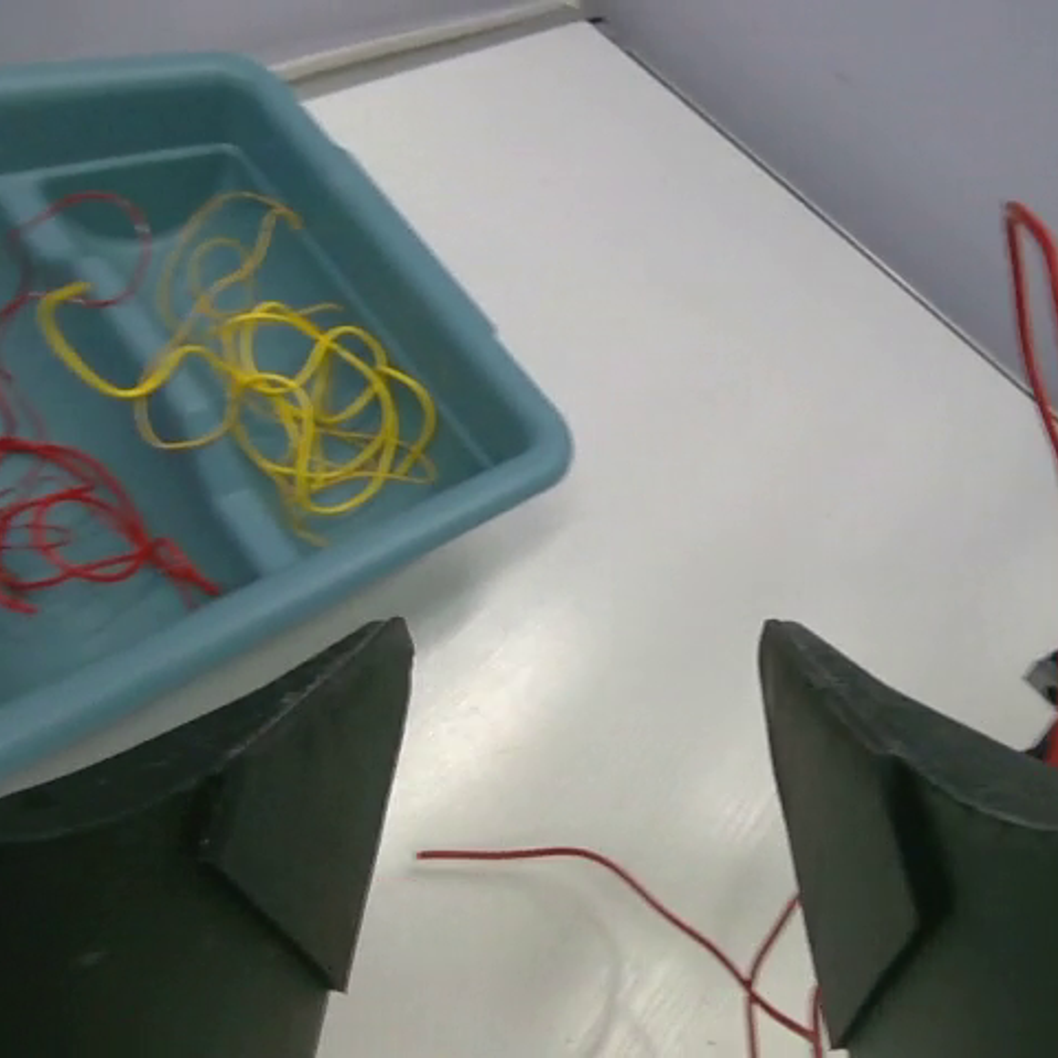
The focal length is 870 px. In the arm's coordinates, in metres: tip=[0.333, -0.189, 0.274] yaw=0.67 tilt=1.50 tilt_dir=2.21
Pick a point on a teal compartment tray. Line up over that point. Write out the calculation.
Teal compartment tray: at (501, 497)
Where the gripper would land: (383, 925)
Gap right in the image ≈ 0.015 m
Gap up in the image ≈ 0.156 m
Image right, in the arm's axes = (cos(yaw), sin(yaw)) = (cos(0.67), sin(0.67)) = (0.784, 0.621)
Image up, in the arm's axes = (-sin(yaw), cos(yaw)) = (-0.621, 0.784)
Move = gap right × image right + gap up × image up = 0.015 × (0.784, 0.621) + 0.156 × (-0.621, 0.784) = (-0.085, 0.132) m
Goal = tip + move = (0.333, -0.189) + (-0.085, 0.132) = (0.248, -0.057) m
Length of the move = √((-0.085)² + 0.132²) = 0.157 m
Lined up before the move (within 0.02 m)? 0.157 ≥ 0.02, so no
